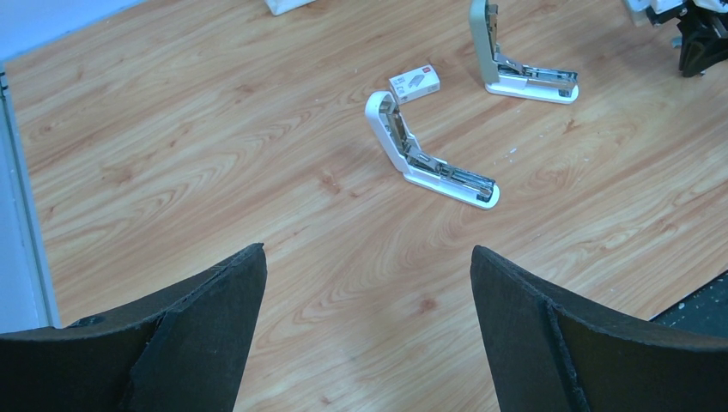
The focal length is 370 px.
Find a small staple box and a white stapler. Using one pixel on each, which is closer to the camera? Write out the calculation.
Small staple box: pixel (413, 85), depth: about 44.1 cm
White stapler: pixel (428, 172), depth: about 38.7 cm
Depths: 38.7 < 44.1
Closer to the camera: white stapler
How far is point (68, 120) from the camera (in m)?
0.485
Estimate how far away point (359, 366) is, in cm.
35.1
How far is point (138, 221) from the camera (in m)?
0.424
